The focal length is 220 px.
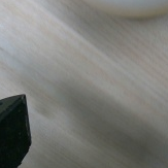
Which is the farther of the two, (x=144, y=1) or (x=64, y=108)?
(x=64, y=108)

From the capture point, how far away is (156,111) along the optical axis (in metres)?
0.11

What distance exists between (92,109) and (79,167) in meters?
0.04

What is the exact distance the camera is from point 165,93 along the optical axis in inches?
4.34

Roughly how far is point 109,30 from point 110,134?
5.5 cm

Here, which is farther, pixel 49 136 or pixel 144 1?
pixel 49 136

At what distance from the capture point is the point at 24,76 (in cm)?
11.6

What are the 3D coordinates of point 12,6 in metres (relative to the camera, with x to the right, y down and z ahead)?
(-0.032, -0.035, 0.108)

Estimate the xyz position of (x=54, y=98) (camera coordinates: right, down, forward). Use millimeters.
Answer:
(-15, 7, 117)

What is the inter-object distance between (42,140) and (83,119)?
2.6 cm

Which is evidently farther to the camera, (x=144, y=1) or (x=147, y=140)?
(x=147, y=140)

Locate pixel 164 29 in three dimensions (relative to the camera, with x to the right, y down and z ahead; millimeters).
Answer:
(38, -26, 102)

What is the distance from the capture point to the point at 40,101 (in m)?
0.12

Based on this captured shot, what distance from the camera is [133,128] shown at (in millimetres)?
118

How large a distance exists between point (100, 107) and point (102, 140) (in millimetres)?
20

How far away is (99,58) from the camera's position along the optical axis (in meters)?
0.11

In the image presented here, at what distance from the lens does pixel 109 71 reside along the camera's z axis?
0.11 meters

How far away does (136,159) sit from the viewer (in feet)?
0.41

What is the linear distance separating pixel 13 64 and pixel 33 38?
16 mm

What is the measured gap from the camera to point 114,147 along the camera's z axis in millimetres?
123
